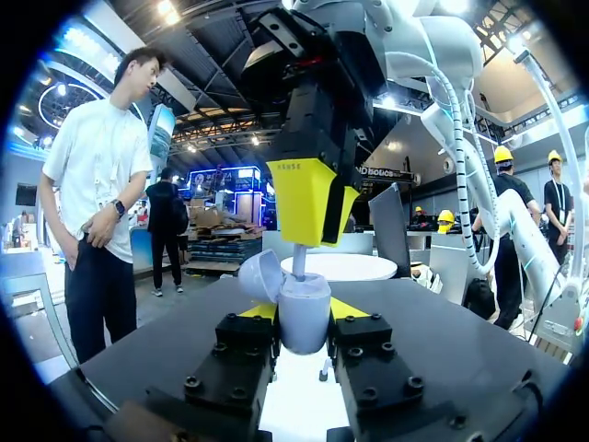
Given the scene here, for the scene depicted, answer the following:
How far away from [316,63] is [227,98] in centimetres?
666.4

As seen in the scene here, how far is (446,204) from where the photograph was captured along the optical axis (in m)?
4.966

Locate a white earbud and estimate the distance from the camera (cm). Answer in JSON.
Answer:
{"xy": [299, 262], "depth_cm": 9.5}

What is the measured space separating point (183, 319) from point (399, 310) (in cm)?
45.8

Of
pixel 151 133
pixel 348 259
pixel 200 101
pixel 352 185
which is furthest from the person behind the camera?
pixel 200 101

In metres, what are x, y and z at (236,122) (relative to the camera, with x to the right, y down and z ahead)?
(-2.170, -3.334, 5.351)

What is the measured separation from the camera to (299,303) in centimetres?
8.3

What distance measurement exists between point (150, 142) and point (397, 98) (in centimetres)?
443.8

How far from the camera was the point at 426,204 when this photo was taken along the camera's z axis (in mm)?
5655

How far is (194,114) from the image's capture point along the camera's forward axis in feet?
16.417

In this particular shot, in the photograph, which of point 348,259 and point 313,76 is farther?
point 348,259

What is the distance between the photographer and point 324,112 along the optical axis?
0.262 ft

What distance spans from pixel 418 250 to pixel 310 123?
8.147 feet

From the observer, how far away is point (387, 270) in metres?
0.867

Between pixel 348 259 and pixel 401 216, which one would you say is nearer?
pixel 401 216

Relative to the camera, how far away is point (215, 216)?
9.750ft

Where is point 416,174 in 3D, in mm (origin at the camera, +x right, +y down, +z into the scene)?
(3823, -1722, 5604)

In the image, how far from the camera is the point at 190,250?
2.862 meters
